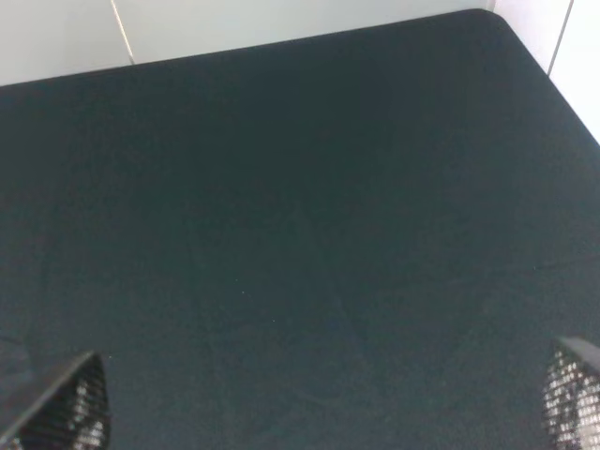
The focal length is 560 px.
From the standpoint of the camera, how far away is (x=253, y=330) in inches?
16.56

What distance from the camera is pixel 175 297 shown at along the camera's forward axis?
1.459 feet

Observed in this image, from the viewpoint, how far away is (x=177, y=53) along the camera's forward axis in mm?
633

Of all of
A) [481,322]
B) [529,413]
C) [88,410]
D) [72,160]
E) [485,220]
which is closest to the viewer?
[88,410]

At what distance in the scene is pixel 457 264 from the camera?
447mm

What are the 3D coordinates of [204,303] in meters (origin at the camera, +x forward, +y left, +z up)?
(0.440, 0.072, -0.058)

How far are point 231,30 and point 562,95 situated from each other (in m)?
0.355

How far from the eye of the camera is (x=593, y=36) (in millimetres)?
518

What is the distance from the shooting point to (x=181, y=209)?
0.502 meters

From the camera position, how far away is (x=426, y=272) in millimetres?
444

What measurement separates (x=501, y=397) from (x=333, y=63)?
39.8cm

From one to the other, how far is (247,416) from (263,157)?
249 millimetres

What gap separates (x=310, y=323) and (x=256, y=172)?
0.168 meters

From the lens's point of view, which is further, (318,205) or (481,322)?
(318,205)

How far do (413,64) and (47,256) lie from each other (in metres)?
0.417

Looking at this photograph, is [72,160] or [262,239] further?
[72,160]

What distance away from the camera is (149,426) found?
1.236 ft

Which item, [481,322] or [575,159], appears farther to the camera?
[575,159]

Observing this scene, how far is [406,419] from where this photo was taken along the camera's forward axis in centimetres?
37.0

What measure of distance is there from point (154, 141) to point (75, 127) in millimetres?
85

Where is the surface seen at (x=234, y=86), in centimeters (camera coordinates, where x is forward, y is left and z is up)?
(60.7, 6.7, 15.2)

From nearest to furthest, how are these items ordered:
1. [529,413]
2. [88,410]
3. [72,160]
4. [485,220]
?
[88,410] < [529,413] < [485,220] < [72,160]

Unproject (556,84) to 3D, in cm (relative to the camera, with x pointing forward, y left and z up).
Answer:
(58.5, -26.5, 14.7)
